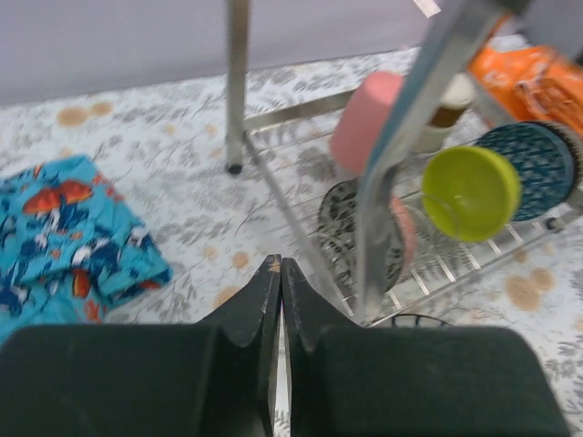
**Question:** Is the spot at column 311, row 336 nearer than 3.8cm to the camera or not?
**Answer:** No

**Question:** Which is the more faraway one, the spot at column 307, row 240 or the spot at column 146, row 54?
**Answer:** spot at column 146, row 54

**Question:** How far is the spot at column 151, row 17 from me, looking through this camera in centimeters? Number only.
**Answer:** 48.3

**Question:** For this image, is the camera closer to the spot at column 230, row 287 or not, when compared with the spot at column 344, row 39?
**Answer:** Yes

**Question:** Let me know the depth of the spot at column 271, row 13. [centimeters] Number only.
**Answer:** 54.1

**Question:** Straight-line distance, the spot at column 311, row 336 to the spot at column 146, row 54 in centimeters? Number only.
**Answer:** 56.8

